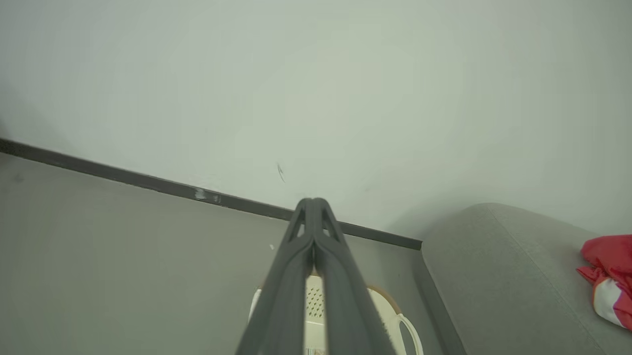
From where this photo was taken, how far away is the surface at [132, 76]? 514 millimeters.
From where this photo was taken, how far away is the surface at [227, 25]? 460 millimeters.
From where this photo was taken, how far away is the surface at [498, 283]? 496 millimeters.
